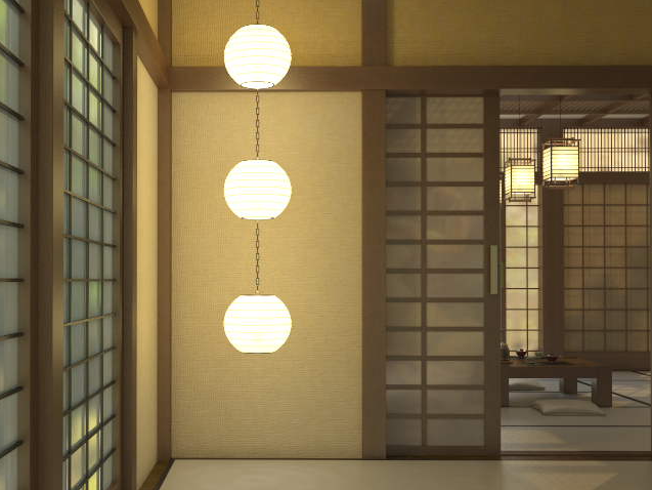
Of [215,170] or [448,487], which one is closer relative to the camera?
[448,487]

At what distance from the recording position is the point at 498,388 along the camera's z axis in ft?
18.7

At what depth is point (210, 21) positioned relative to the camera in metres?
5.56

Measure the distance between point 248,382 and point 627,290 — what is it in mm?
6946

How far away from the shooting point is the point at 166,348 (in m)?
5.37

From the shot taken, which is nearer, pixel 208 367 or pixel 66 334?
pixel 66 334

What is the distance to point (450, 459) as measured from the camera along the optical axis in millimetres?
5459

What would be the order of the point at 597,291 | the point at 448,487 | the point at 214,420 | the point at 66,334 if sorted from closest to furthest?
the point at 66,334
the point at 448,487
the point at 214,420
the point at 597,291

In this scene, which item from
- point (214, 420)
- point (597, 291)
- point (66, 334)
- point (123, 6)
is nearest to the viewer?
point (66, 334)

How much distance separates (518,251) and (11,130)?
9324mm

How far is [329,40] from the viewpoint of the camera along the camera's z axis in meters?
5.60

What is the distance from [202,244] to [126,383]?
5.21 ft

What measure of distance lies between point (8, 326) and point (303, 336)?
128 inches

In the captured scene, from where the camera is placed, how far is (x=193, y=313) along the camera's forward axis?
5.48 metres

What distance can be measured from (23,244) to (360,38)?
139 inches

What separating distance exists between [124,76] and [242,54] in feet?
2.68

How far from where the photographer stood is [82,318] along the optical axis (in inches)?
130

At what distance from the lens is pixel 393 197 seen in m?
5.72

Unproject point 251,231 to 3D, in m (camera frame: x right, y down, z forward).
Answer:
(-0.46, -0.08, 5.53)

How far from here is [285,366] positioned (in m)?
5.51

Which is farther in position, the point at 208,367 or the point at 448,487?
the point at 208,367

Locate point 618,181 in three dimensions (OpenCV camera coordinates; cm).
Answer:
(346, -74, 1107)

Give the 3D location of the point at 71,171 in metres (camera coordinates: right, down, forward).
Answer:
(-0.88, -0.25, 3.09)
